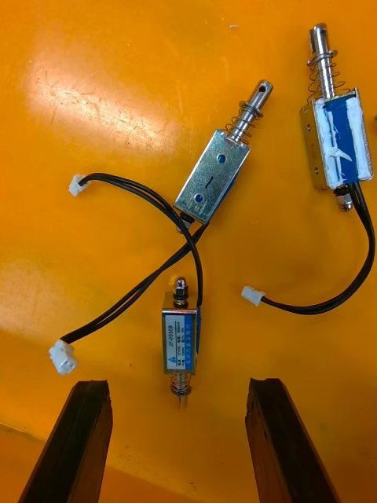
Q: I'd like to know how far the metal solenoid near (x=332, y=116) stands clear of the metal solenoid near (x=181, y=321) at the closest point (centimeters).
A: 6.0
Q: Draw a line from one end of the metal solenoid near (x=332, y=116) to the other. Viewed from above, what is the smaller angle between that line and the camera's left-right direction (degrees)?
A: 80
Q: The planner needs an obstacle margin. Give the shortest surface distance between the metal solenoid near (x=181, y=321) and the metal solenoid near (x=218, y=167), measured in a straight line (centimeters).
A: 2.1
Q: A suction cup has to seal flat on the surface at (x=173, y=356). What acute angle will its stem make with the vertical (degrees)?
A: 5
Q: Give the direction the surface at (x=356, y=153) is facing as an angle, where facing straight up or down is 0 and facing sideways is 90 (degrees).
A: 5
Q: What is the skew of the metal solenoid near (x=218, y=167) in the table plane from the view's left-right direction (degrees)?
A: 59
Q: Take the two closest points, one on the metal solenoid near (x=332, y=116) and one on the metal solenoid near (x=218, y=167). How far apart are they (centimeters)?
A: 1.2
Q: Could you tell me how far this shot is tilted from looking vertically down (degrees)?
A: 15
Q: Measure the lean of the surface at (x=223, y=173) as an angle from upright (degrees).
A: 87
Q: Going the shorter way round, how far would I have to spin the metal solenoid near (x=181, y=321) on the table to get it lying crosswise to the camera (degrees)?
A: 90
